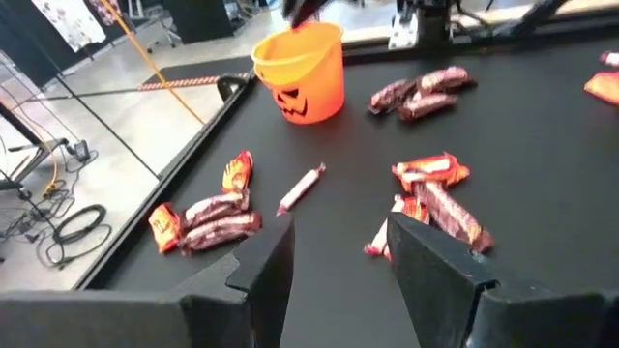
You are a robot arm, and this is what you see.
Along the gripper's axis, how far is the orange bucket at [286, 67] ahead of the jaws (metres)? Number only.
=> 0.372
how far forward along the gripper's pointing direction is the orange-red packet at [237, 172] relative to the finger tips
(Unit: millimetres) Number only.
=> 316
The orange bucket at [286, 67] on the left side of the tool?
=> Yes.
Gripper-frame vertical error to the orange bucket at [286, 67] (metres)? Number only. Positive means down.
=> -0.050
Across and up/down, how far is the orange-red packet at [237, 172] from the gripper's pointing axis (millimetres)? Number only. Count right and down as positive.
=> (-115, 88)
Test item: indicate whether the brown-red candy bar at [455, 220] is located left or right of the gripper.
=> right
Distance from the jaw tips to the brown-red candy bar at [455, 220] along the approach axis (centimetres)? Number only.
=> 16.7
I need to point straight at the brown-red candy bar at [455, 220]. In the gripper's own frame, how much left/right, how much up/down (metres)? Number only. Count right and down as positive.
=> (0.124, 0.084)
